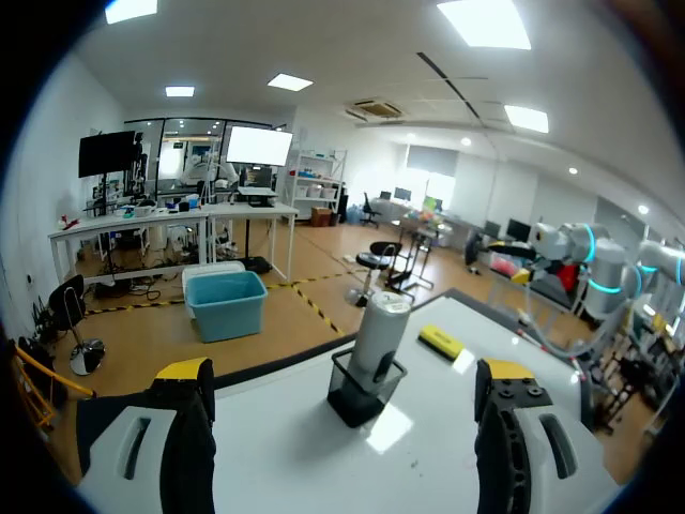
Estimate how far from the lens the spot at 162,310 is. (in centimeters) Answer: 134.8cm, roughly.
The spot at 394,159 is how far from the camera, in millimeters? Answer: Looks like 5463mm.
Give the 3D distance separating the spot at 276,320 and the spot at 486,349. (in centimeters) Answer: The distance is about 149.8cm.
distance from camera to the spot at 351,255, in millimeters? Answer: The depth is 3330mm.
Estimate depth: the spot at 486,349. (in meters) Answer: It's roughly 0.483m from the lens.
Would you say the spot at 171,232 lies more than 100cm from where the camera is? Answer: Yes
